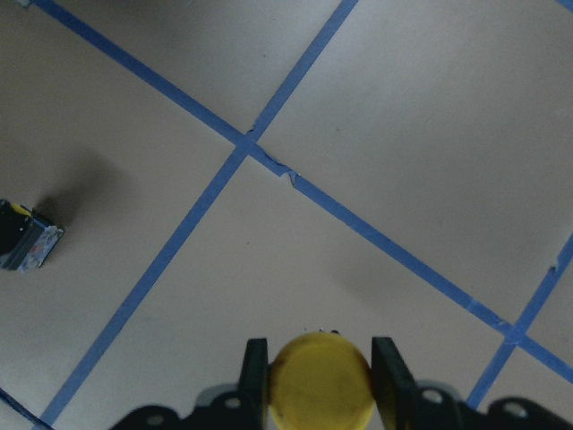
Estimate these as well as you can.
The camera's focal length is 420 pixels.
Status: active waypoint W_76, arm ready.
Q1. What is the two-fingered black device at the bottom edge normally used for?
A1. Gripping and picking up objects

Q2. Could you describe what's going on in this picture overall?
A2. A dark gripper at the bottom edge has a round yellow object between its fingers, above a plain greyish floor or surface marked with crossing lines of blue tape. At the left edge there is a small dark boxy object with a bit of yellow on it, and part of a thin dark cable shows in the lower left corner.

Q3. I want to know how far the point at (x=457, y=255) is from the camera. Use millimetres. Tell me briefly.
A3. Somewhere near 305 millimetres.

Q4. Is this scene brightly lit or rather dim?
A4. Rather dim

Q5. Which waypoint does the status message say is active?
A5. The active waypoint is W_76.

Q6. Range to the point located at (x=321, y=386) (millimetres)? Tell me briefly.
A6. 147 millimetres from the camera.

